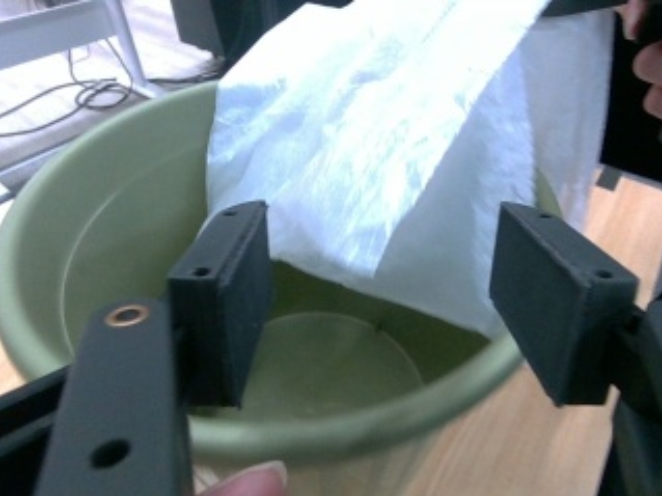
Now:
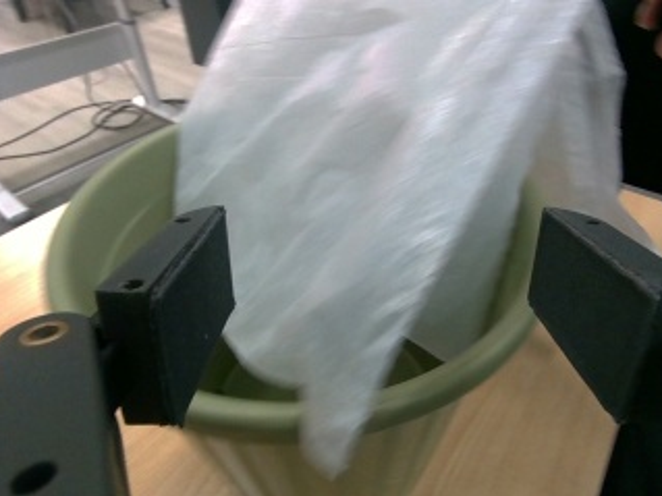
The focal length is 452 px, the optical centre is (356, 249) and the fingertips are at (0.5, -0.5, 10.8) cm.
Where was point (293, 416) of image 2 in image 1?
[290, 435]
